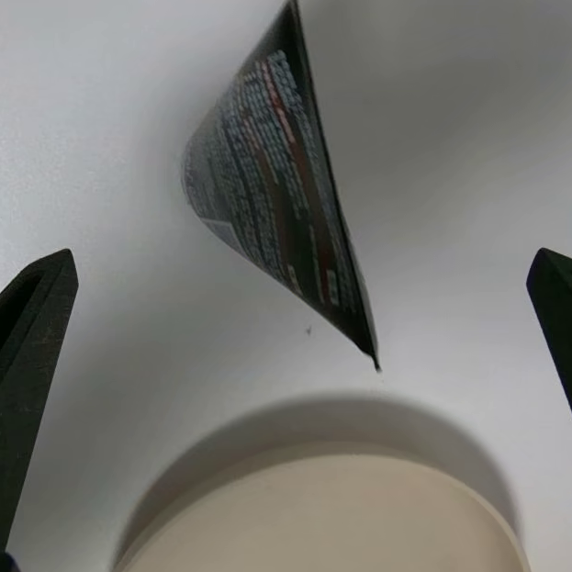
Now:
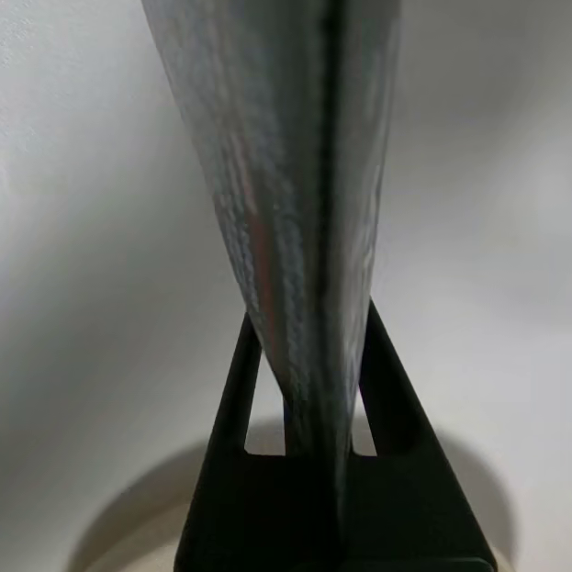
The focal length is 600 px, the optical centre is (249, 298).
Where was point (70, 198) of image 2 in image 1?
[140, 209]
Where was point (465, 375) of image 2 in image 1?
[456, 364]
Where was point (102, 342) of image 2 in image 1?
[159, 328]
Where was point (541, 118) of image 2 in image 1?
[492, 149]
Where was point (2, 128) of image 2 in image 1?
[94, 157]
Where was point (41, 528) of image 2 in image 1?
[102, 501]
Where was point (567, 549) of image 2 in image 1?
[571, 543]
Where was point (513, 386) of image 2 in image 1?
[499, 374]
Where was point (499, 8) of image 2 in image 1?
[450, 70]
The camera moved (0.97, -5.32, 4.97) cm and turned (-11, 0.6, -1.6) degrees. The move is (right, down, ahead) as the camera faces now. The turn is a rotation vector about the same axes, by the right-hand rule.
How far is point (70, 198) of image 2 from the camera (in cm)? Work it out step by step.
Match in image 1: (140, 209)
Lens distortion: small
Corrected for the turn = (140, 209) rotated by (11, -0.6, 1.6) degrees = (132, 83)
Shift in y = 83 − 198 = -115 px
Pixels from centre = 83 − 298 = -215 px
Depth = (focal length × move down − pixels from centre × move ahead) ÷ shift = (600 × (-5.32) − (-215) × 4.97) ÷ (-115) = (-3192 − (-1068.55)) ÷ (-115) = -2123.45 ÷ (-115) = 18.5 cm
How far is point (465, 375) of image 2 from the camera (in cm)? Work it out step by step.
Match in image 1: (456, 364)
Lens distortion: small
Corrected for the turn = (456, 364) rotated by (11, -0.6, 1.6) degrees = (448, 254)
Shift in y = 254 − 375 = -121 px
Pixels from centre = 254 − 298 = -44 px
Depth = (focal length × move down − pixels from centre × move ahead) ÷ shift = (600 × (-5.32) − (-44) × 4.97) ÷ (-121) = (-3192 − (-218.68)) ÷ (-121) = -2973.32 ÷ (-121) = 24.6 cm
